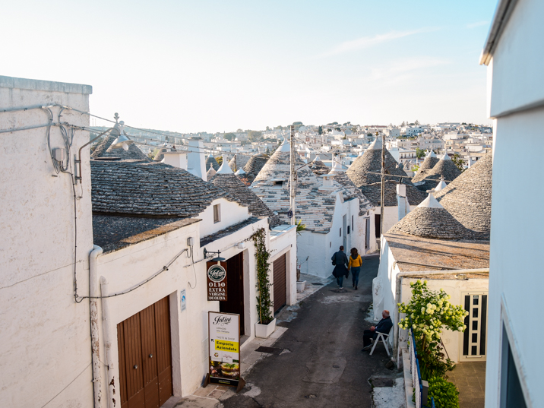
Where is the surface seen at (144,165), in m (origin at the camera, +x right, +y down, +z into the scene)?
(-3.25, -0.99, 11.89)

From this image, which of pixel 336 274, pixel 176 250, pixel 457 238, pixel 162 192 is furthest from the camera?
pixel 336 274

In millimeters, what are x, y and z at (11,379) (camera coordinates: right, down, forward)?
(-3130, 2111, 5592)

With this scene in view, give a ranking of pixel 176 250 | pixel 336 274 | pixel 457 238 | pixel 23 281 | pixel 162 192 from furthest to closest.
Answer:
pixel 336 274 → pixel 457 238 → pixel 162 192 → pixel 176 250 → pixel 23 281

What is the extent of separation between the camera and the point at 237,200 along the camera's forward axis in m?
12.9

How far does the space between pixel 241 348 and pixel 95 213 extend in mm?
5366

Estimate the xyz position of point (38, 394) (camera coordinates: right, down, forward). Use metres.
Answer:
(-3.01, 2.45, 5.99)

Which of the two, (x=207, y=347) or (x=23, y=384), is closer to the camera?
(x=23, y=384)

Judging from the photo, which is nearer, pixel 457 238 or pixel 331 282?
pixel 457 238

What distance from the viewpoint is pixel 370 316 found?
50.1 feet

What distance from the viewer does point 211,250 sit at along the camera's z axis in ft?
35.1

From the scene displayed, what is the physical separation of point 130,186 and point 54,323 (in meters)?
4.95

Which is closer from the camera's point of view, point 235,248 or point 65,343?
point 65,343

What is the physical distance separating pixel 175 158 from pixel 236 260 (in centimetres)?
462

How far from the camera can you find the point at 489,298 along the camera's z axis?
472 centimetres

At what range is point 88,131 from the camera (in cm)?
671

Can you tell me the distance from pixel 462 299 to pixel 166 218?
6.69 metres

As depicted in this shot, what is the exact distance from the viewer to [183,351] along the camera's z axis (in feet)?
31.0

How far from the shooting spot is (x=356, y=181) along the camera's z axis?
3390cm

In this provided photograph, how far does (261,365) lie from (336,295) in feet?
22.9

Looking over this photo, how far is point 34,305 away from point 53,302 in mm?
335

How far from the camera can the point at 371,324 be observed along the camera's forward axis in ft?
47.2

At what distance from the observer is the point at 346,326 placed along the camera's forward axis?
14340 millimetres
